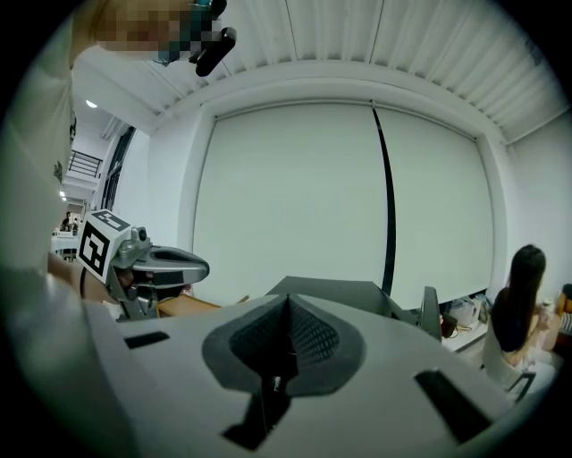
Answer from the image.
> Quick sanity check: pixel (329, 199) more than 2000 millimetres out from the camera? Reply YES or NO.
NO.
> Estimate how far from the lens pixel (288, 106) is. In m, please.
1.131 metres.
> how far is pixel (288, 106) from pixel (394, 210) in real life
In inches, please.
57.0 inches.
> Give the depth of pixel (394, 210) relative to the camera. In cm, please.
91.7 centimetres.
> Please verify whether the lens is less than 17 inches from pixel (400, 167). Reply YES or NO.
NO.
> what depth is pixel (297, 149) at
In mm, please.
1089 millimetres.
